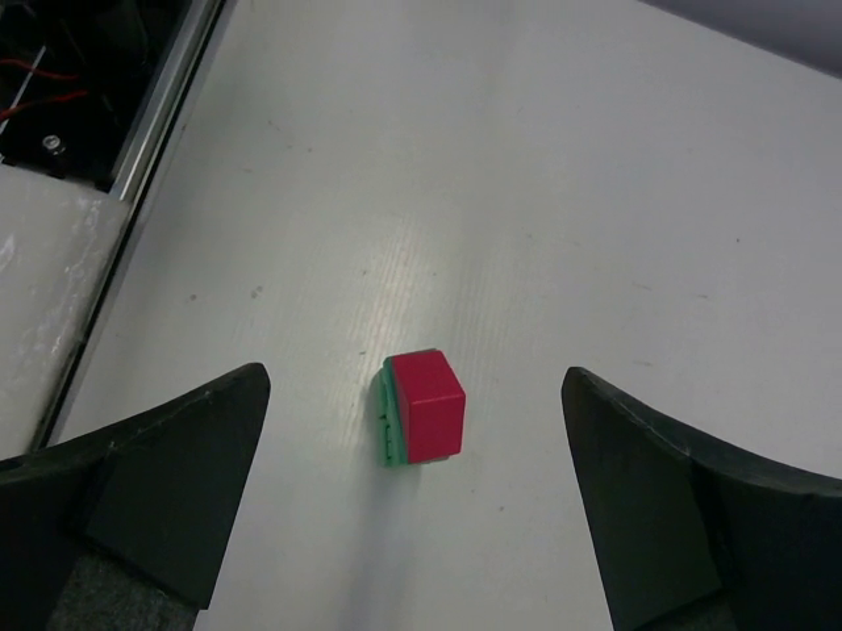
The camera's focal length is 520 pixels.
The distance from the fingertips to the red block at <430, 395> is 0.110 m.
